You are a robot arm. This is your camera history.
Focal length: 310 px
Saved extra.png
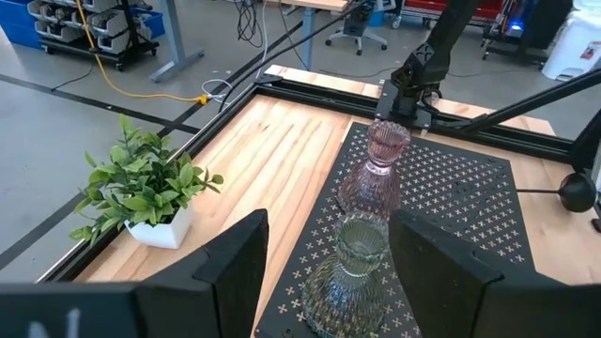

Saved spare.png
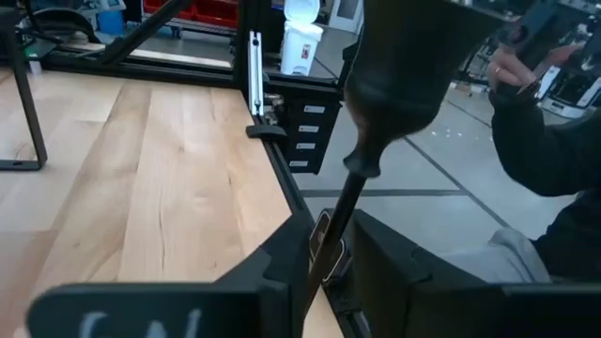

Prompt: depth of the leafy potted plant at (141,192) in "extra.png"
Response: 13.5 inches

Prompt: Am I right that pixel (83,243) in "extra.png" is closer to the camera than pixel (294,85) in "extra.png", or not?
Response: yes

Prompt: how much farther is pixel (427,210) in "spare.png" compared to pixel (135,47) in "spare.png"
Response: 53.2 inches

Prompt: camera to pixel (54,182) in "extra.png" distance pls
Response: 68.9 inches

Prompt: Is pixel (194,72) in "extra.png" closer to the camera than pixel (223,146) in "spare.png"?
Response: no

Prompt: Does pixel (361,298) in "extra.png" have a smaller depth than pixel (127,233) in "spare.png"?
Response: yes

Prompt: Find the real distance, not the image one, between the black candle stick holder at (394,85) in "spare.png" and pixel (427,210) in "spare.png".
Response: 76.6 inches

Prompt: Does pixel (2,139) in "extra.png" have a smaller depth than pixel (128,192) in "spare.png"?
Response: no

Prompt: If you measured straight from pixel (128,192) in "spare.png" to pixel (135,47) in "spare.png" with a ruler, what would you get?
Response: 12.7 inches

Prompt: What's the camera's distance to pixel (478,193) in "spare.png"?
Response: 85.8 inches

